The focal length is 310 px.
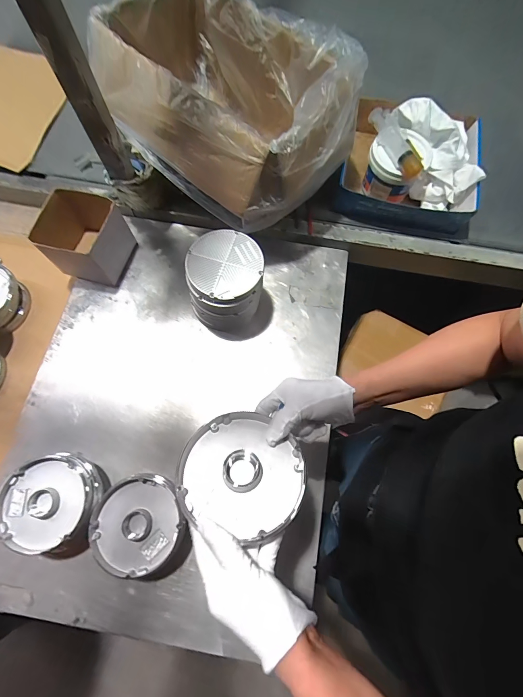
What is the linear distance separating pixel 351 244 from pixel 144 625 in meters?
0.850

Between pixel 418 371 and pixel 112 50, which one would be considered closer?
pixel 418 371

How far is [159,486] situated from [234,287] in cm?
35.9

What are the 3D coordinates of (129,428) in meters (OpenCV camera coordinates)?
(-0.259, 0.157, 0.612)

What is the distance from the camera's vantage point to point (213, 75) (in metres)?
0.840

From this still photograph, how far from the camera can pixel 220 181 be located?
58.4 cm

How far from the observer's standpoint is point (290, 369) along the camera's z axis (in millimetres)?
678

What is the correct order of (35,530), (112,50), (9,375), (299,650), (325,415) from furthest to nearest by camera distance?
(9,375)
(112,50)
(35,530)
(325,415)
(299,650)

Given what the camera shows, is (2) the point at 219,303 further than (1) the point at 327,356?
No

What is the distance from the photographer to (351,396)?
0.369 meters

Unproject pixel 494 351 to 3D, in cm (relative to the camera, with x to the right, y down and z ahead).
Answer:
(27.3, 0.4, 36.5)

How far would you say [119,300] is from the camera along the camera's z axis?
70.4 cm

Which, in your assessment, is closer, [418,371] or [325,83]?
[418,371]

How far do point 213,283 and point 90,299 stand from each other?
33.8 centimetres

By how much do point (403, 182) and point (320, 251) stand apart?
223 millimetres

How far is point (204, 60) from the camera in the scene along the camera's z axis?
2.688 feet

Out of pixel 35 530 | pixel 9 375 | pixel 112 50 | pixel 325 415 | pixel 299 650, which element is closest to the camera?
pixel 299 650

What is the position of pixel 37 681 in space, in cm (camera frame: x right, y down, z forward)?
(-86.7, 128.6, 120.5)

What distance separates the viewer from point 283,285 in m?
0.727

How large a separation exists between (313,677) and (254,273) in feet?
1.675

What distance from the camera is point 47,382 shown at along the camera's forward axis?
2.111ft

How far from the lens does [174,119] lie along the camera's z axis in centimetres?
55.3

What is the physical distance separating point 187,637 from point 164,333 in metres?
0.546
